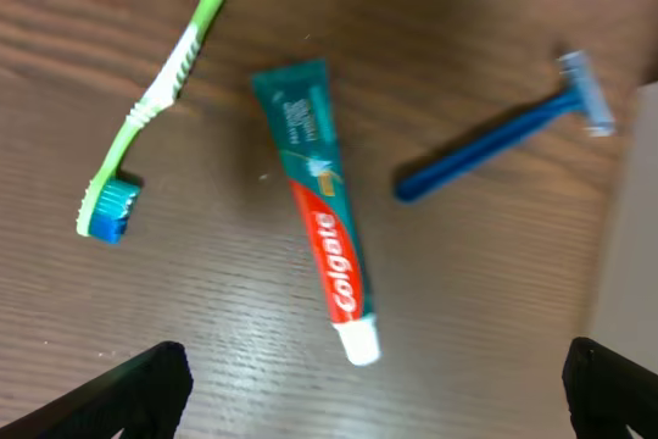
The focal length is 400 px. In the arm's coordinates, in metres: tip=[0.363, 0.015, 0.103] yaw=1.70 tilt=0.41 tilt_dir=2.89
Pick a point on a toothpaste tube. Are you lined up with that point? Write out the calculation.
Toothpaste tube: at (293, 90)
Where the gripper would land: (333, 276)
Gap right in the picture ≈ -0.019 m
Gap up in the picture ≈ 0.086 m
Picture right, in the arm's axes = (cos(yaw), sin(yaw)) = (cos(1.70), sin(1.70)) = (-0.129, 0.992)
Picture up, in the arm's axes = (-sin(yaw), cos(yaw)) = (-0.992, -0.129)
Move = gap right · picture right + gap up · picture up = -0.019 · (-0.129, 0.992) + 0.086 · (-0.992, -0.129) = (-0.083, -0.030) m
New position = tip + move = (0.363, 0.015) + (-0.083, -0.030) = (0.280, -0.015) m
Distance to move = √((-0.083)² + (-0.030)²) = 0.088 m
Lined up (within 0.02 m)? 0.088 ≥ 0.02, so no
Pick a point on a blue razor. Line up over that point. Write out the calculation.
Blue razor: at (581, 99)
Where the gripper would land: (333, 276)
Gap right in the picture ≈ 0.134 m
Gap up in the picture ≈ 0.090 m
Picture right, in the arm's axes = (cos(yaw), sin(yaw)) = (cos(1.70), sin(1.70)) = (-0.129, 0.992)
Picture up, in the arm's axes = (-sin(yaw), cos(yaw)) = (-0.992, -0.129)
Move = gap right · picture right + gap up · picture up = 0.134 · (-0.129, 0.992) + 0.090 · (-0.992, -0.129) = (-0.107, 0.121) m
New position = tip + move = (0.363, 0.015) + (-0.107, 0.121) = (0.256, 0.136) m
Distance to move = √((-0.107)² + 0.121²) = 0.162 m
Lined up before moving (within 0.02 m)? 0.162 ≥ 0.02, so no
